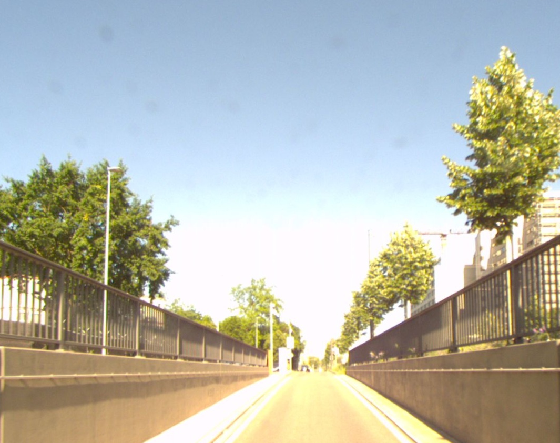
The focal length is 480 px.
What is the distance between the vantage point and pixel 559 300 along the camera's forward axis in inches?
174

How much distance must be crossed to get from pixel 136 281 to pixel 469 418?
3385cm

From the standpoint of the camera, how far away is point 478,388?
18.6 ft

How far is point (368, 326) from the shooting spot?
37.8 metres

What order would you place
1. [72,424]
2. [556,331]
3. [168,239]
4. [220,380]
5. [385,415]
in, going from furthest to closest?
[168,239] > [220,380] > [385,415] > [72,424] > [556,331]

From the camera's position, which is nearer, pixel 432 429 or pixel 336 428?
pixel 432 429

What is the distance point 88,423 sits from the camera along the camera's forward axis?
5.50m

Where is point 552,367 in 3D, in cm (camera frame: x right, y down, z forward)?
(242, 125, 391)

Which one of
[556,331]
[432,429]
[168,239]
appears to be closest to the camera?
[556,331]

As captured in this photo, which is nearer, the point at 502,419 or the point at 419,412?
the point at 502,419

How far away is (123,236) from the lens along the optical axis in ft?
129

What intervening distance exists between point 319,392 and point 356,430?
8.09 meters

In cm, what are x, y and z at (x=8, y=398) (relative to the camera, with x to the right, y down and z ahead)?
(-241, 155, 414)

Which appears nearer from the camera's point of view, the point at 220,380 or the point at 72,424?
the point at 72,424

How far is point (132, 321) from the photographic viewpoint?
7921mm

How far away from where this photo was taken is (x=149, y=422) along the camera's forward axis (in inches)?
295

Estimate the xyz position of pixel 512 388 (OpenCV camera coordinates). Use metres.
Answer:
(2.47, 1.72, 4.67)

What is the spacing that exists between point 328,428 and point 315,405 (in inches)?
146

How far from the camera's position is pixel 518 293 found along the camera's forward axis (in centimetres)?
530

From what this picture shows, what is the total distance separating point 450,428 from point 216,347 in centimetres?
893

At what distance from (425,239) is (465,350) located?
1197cm

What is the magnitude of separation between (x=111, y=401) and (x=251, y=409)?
6706 millimetres

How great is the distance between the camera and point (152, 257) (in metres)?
37.1
